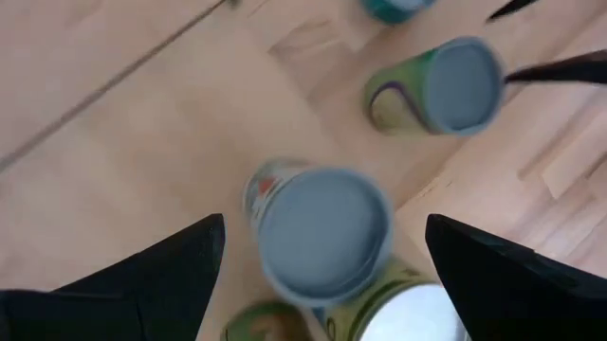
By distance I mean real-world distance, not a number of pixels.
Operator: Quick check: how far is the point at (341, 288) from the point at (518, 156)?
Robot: 28.9 cm.
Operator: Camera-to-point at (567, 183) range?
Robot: 35.2 cm.
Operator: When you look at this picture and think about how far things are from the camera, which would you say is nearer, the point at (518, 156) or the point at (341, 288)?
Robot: The point at (341, 288).
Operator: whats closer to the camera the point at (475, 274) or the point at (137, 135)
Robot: The point at (475, 274).
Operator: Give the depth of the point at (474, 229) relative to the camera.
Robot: 9.0 cm.
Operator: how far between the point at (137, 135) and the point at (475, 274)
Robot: 18.3 cm.
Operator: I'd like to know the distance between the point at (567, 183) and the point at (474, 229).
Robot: 36.8 cm.
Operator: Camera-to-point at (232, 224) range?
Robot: 20.6 cm.
